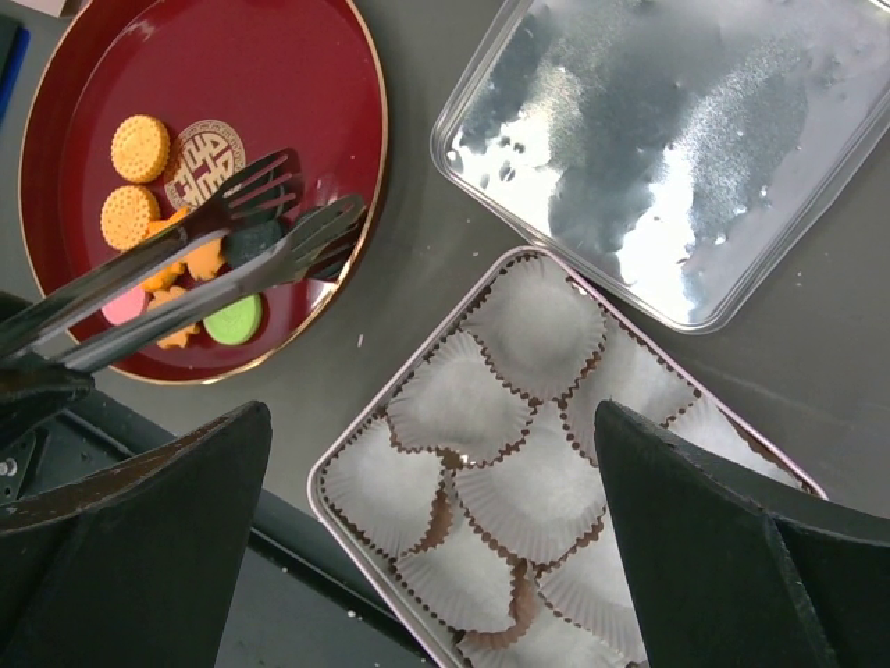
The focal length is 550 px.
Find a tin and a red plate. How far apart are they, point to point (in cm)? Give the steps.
Tin: at (415, 365), depth ≈ 28.3 cm
Red plate: at (252, 84), depth ≈ 37.1 cm
Offset in the image plane ≈ 22.1 cm
Depth offset = 37.1 − 28.3 = 8.8 cm
Straight-line distance = √(offset in the image plane² + depth offset²) = √(22.1² + 8.8²) = 23.8 cm
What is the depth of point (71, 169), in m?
0.420
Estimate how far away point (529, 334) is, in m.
0.298
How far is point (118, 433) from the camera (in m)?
0.420
